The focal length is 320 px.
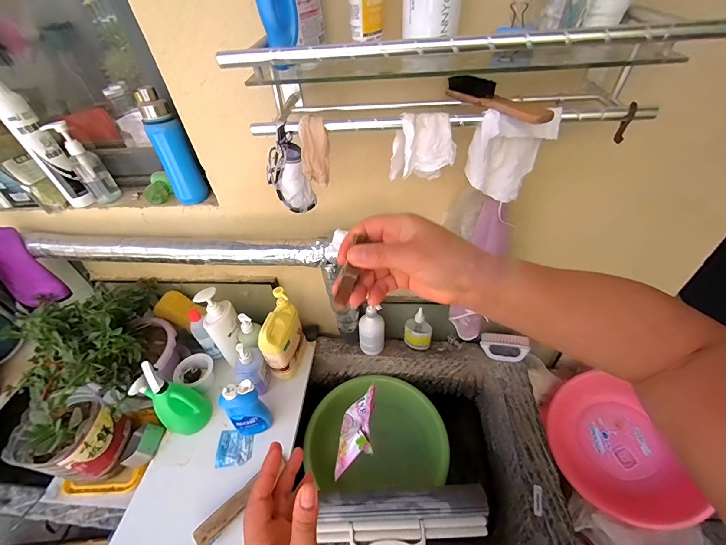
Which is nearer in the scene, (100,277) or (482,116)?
(482,116)

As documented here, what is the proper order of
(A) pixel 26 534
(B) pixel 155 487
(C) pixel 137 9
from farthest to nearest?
(A) pixel 26 534, (B) pixel 155 487, (C) pixel 137 9

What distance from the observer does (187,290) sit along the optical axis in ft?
3.20

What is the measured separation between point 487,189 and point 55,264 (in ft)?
3.94

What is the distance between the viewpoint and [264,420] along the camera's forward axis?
0.80 m

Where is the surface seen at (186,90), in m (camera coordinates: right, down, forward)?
(-0.330, -0.341, 0.605)

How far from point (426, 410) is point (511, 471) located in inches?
9.66

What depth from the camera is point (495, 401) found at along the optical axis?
0.93 m

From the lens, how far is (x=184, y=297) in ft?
3.12

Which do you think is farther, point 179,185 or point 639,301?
point 179,185

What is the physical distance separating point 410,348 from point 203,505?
0.64 meters

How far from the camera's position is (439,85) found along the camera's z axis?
1.795 ft

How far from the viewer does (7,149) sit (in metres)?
0.76

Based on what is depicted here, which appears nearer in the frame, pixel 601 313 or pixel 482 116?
pixel 601 313

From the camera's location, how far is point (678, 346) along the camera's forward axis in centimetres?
27.6

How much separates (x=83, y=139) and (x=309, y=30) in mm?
837

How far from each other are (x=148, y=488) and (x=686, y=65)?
1459 millimetres

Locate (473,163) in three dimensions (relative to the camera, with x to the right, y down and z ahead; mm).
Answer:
(179, -176, 522)

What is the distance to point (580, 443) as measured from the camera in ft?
3.37

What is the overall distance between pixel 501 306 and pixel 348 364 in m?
0.82

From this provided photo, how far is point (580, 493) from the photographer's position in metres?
0.89

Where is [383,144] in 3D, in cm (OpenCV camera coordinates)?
(4.0, -25.0, 63.2)

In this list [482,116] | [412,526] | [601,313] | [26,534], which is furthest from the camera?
[26,534]
